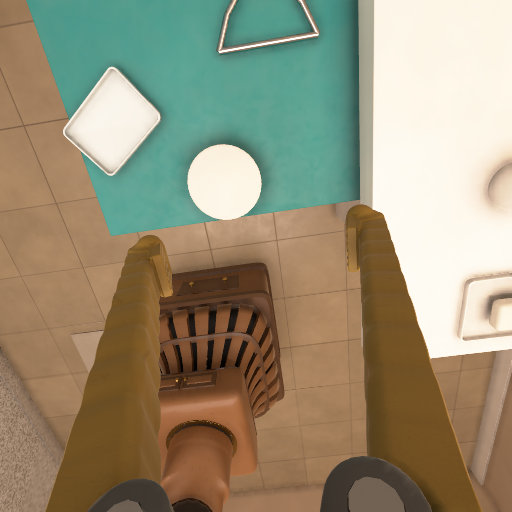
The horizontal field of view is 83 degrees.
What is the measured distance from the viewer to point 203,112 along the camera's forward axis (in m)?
0.475

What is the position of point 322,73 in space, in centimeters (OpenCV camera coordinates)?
(10.5, -28.7, 45.5)

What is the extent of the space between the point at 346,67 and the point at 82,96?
423 millimetres

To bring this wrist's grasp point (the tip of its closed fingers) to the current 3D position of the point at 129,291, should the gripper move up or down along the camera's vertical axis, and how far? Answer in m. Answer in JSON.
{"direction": "down", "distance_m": 0.029}

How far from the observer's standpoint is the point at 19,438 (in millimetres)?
1645

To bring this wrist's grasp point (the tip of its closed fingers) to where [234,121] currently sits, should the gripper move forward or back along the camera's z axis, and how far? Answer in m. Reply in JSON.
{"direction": "forward", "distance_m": 0.247}

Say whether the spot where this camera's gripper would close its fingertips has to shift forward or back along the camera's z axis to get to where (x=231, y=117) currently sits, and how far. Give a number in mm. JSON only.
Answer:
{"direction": "forward", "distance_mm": 244}

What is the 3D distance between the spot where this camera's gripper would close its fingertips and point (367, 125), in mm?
318

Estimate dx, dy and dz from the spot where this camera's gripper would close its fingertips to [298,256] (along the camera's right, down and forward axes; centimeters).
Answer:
(20.6, 1.2, 116.6)

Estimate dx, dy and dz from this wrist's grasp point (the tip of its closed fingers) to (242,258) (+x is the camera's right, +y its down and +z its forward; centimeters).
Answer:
(-6.5, 2.2, 116.8)

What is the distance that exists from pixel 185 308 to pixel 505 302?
3.086ft

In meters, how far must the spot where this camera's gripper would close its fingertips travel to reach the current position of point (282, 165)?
0.316

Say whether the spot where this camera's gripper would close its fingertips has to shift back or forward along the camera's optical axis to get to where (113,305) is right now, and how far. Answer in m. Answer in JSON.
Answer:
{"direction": "back", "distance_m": 0.093}

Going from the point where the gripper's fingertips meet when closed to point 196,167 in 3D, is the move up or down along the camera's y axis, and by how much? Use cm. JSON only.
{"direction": "up", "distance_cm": 13.4}

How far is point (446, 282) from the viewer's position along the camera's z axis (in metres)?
0.509

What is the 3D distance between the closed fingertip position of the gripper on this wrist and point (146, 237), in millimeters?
84

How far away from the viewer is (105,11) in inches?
16.66

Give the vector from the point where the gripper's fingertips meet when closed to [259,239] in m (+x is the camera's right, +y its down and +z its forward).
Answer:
(0.017, -0.068, 1.131)

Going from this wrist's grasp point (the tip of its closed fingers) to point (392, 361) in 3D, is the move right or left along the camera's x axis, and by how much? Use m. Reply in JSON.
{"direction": "right", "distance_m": 0.040}

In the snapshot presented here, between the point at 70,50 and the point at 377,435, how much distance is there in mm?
603
